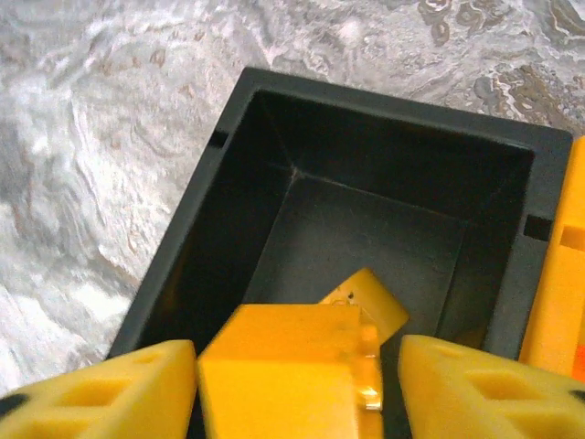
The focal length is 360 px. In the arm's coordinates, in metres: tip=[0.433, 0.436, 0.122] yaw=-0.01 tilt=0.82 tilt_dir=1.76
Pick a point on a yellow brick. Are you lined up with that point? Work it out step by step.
Yellow brick: pixel (275, 367)
Going straight down, the gripper lands at: (297, 355)
Offset right in the picture ~ -0.004 m
Offset up in the picture ~ -0.003 m
Picture right, in the arm's axes = (cos(yaw), sin(yaw)) = (cos(-0.01), sin(-0.01)) = (1.000, -0.010)
Picture up, in the arm's axes = (-sin(yaw), cos(yaw)) = (0.010, 1.000)
Move = offset right * picture right + offset up * picture up = -0.004 * (1.000, -0.010) + (-0.003) * (0.010, 1.000) = (-0.004, -0.003) m
New position = tip + move = (0.433, 0.436) + (-0.004, -0.003) = (0.429, 0.433) m
Length of the move = sqrt((-0.004)**2 + (-0.003)**2) = 0.005 m
Lined up (within 0.02 m)? 0.005 < 0.02, so yes
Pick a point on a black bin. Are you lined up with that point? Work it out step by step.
Black bin: pixel (402, 113)
Going straight down, the gripper lands at: (297, 355)
Offset right in the picture ~ 0.037 m
Offset up in the picture ~ 0.079 m
Picture right, in the arm's axes = (cos(yaw), sin(yaw)) = (cos(-0.01), sin(-0.01)) = (1.000, -0.010)
Picture up, in the arm's axes = (-sin(yaw), cos(yaw)) = (0.010, 1.000)
Move = offset right * picture right + offset up * picture up = 0.037 * (1.000, -0.010) + 0.079 * (0.010, 1.000) = (0.038, 0.079) m
New position = tip + move = (0.433, 0.436) + (0.038, 0.079) = (0.471, 0.515) m
Length of the move = sqrt(0.038**2 + 0.079**2) = 0.088 m
Lined up (within 0.02 m)? 0.088 >= 0.02, so no
